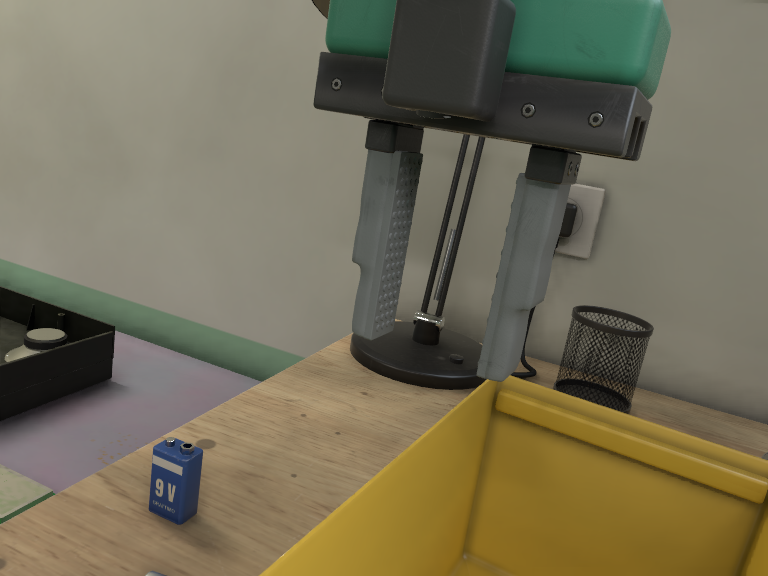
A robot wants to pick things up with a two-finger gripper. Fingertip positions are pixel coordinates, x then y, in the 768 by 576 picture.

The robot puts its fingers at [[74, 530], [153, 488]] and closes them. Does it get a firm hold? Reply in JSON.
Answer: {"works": false, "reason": "finger_hits_object"}

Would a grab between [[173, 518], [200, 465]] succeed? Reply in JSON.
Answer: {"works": true}

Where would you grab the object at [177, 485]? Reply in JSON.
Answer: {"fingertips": [[138, 510], [208, 467]]}

